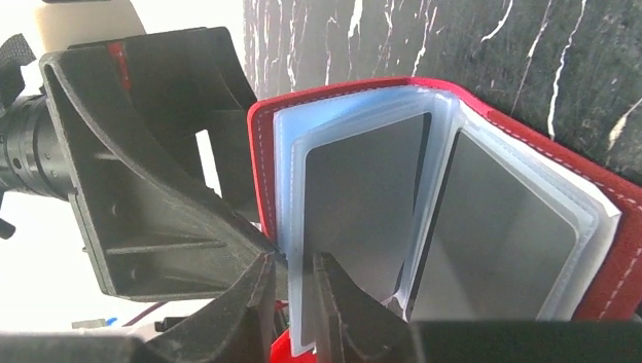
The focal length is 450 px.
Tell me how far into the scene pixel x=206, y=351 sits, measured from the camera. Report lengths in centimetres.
around 6.7 cm

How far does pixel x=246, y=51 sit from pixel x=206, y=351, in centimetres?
around 55.5 cm

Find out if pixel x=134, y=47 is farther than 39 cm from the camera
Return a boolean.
false

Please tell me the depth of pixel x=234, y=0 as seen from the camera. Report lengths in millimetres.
around 628 mm

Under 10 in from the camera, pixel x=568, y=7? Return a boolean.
true

